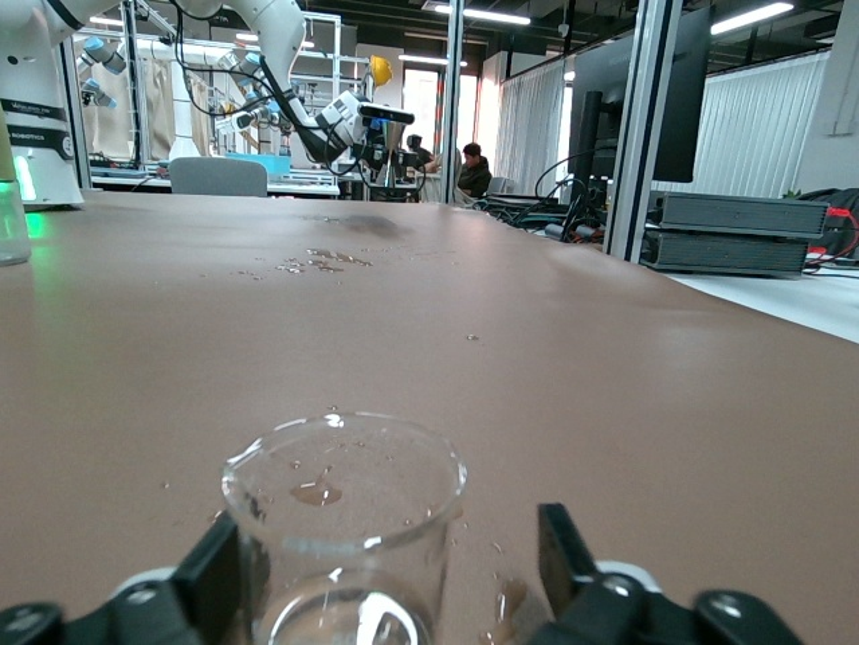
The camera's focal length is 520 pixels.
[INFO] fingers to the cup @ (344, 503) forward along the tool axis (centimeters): 3
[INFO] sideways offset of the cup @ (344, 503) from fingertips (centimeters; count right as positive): -2
